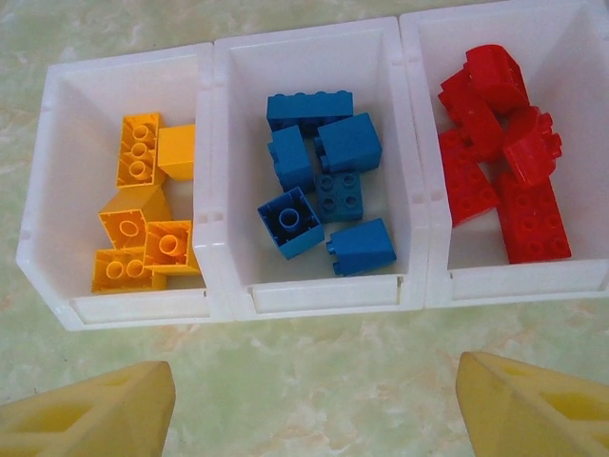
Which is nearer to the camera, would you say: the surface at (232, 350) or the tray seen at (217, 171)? tray seen at (217, 171)
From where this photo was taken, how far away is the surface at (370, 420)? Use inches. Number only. 9.6
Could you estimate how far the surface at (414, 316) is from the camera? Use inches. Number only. 10.2
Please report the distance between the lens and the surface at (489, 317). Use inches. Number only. 10.0
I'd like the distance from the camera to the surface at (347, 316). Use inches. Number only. 10.4
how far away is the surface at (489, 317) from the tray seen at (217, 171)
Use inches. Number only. 8.1
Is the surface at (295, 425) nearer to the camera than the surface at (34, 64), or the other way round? surface at (295, 425)
